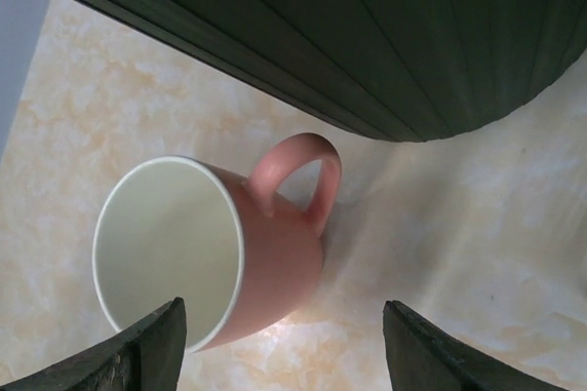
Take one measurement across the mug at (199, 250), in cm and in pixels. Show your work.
True size ≈ 11.4 cm
Edges: (93, 268), (323, 230)
Apparent size = sqrt((323 - 93)^2 + (268 - 230)^2) = 233 px
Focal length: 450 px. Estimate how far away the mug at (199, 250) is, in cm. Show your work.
Depth = focal length * true size / apparent size = 450 * 11.4 / 233 = 22.0 cm
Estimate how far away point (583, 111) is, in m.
0.20
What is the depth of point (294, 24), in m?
0.09
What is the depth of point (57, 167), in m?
0.37
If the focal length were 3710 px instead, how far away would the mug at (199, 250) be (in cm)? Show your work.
Depth = focal length * true size / apparent size = 3710 * 11.4 / 233 = 181.5 cm
